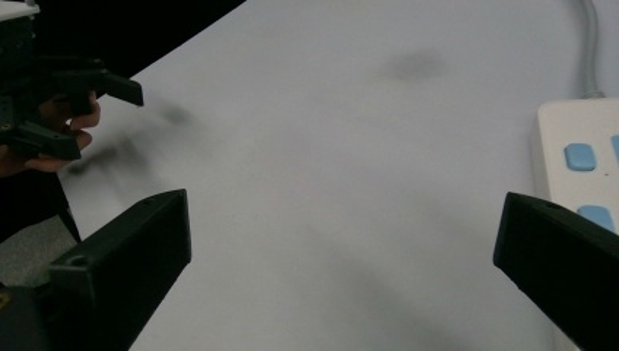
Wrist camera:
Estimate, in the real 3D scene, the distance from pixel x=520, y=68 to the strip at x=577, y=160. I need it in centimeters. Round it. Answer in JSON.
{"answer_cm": 13}

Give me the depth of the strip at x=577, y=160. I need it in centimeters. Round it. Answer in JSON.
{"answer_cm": 17}

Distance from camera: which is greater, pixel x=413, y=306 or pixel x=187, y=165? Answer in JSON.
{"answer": "pixel x=187, y=165"}

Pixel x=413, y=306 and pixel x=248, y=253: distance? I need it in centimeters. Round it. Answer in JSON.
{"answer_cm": 12}

